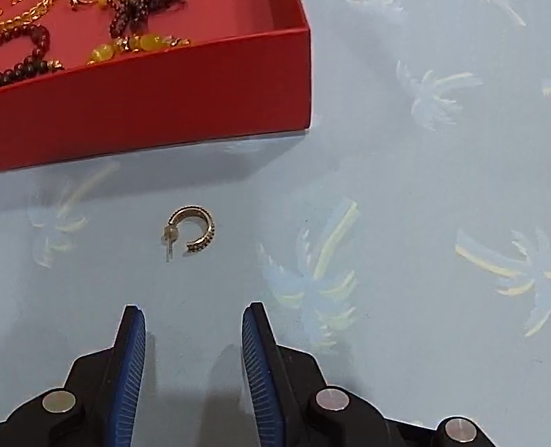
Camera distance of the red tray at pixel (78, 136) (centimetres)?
16.3
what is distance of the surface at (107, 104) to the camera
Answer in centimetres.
15.0
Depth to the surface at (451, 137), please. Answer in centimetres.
17.5
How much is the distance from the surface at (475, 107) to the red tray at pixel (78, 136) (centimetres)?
17.9
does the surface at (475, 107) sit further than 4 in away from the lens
Yes.
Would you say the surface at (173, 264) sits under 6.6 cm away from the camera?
No.
